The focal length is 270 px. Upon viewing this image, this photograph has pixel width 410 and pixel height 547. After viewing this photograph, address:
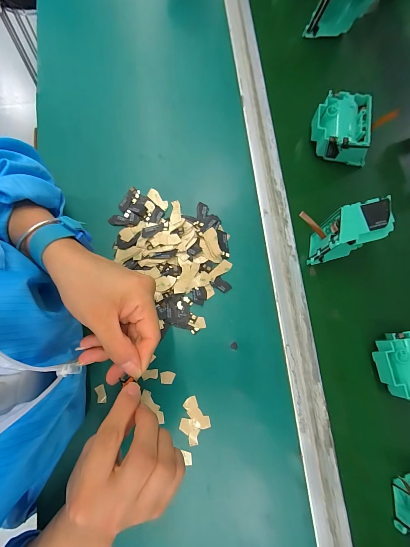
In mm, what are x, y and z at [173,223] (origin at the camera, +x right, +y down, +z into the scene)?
(-44, -61, 350)

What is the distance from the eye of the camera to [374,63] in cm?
50.8

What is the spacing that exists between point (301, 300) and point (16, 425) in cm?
31.9

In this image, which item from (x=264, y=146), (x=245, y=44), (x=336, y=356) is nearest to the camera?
(x=336, y=356)

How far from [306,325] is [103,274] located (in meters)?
0.252

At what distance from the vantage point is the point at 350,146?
375mm

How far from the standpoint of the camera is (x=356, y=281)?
36.0 cm

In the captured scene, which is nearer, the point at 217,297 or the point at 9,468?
the point at 9,468

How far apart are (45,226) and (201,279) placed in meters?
0.179

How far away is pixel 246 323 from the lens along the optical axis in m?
0.330

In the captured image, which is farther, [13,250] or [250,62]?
[250,62]

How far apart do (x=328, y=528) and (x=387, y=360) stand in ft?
0.621

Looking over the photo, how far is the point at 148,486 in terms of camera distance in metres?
0.158

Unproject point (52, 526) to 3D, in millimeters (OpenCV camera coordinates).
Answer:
(-129, 215, 192)

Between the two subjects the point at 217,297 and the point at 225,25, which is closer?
the point at 217,297

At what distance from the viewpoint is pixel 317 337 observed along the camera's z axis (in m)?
0.351

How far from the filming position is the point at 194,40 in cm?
53.1

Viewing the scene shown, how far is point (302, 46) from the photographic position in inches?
19.07

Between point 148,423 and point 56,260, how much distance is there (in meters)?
0.143

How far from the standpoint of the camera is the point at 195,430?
0.951 feet

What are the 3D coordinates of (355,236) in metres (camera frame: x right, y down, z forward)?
(0.153, -0.035, 0.299)

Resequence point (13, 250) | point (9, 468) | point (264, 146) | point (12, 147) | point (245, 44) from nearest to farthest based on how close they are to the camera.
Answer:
point (9, 468) < point (13, 250) < point (12, 147) < point (264, 146) < point (245, 44)

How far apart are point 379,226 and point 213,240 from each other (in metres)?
0.175
